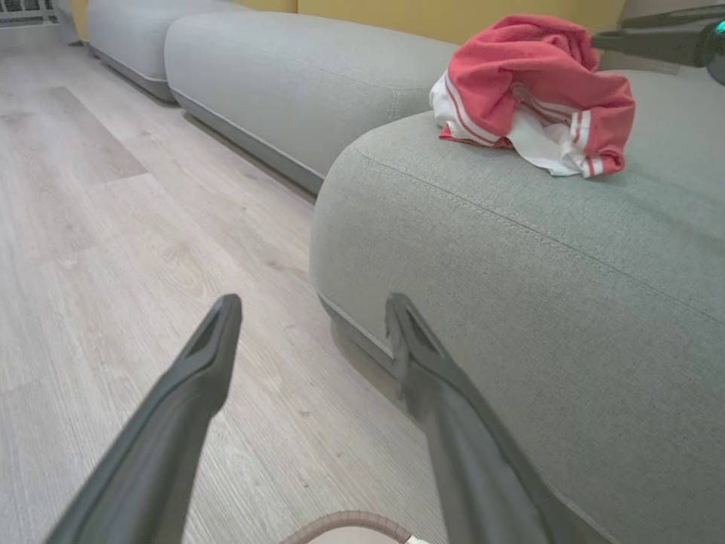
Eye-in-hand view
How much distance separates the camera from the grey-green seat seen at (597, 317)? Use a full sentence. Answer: The estimated depth of the grey-green seat seen at (597, 317) from the camera is 0.311 meters.
